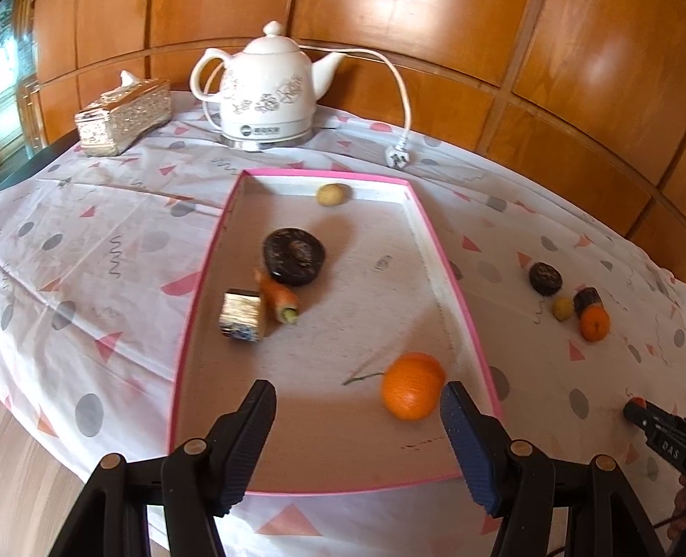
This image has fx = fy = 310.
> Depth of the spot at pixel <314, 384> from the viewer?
Approximately 18.7cm
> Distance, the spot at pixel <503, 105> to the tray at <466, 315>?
Approximately 42.4cm
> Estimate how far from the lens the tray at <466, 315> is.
Approximately 20.9cm
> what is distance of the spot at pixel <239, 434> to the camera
Approximately 7.7cm
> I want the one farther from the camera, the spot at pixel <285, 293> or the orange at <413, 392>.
The spot at pixel <285, 293>
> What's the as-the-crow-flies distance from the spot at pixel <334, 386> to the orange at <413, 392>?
Approximately 5.5cm
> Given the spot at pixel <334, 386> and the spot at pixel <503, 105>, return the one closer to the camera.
The spot at pixel <334, 386>
